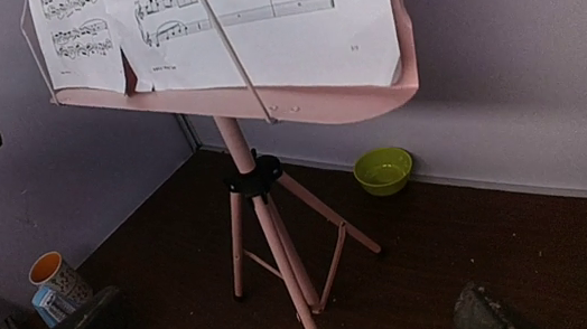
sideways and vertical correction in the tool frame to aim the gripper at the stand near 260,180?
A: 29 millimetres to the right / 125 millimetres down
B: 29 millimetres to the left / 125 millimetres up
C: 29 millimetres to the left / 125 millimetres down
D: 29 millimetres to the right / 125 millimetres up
C
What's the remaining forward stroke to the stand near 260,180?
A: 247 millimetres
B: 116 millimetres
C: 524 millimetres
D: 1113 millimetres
A
